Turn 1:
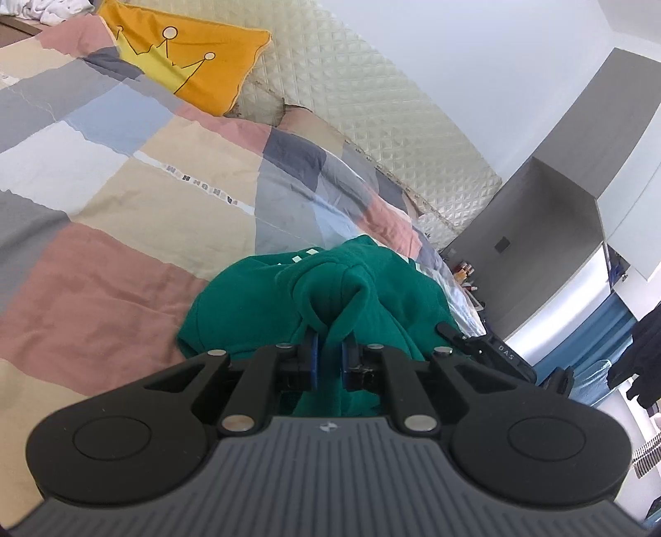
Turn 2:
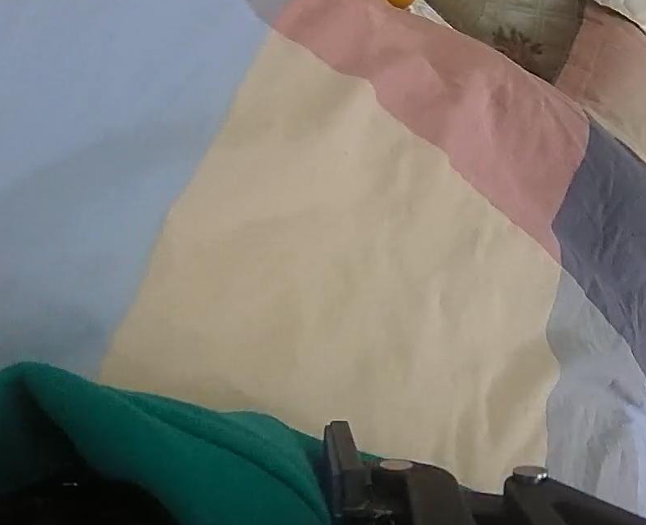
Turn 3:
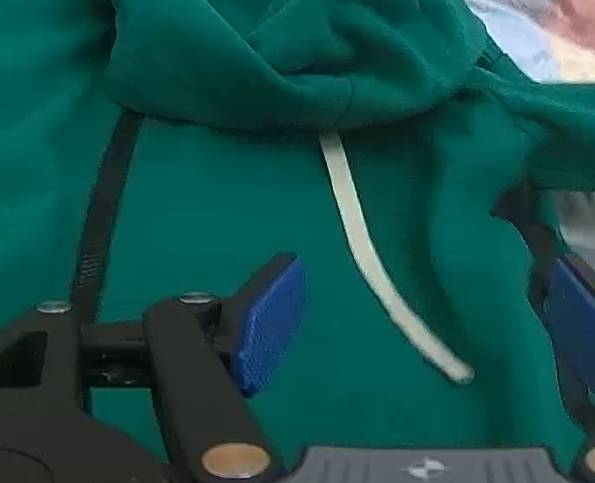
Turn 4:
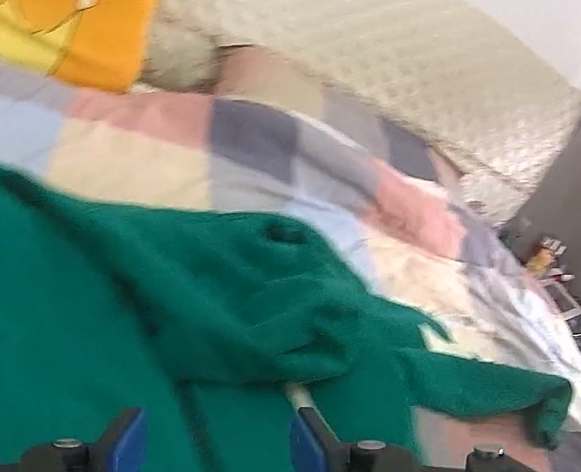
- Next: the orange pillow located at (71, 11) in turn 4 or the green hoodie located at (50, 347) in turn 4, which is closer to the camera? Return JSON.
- {"estimate": "green hoodie"}
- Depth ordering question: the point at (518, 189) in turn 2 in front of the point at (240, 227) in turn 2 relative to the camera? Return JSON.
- {"estimate": false}
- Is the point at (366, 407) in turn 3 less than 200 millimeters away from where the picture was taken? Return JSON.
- {"estimate": false}
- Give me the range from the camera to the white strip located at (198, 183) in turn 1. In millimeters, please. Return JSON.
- {"estimate_mm": 459}
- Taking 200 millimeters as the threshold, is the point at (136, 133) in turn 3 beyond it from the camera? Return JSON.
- {"estimate": true}
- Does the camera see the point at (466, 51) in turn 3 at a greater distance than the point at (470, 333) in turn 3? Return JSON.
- {"estimate": true}
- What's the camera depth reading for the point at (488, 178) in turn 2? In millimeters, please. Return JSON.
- {"estimate_mm": 284}
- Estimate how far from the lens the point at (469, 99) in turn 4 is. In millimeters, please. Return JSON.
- {"estimate_mm": 1334}
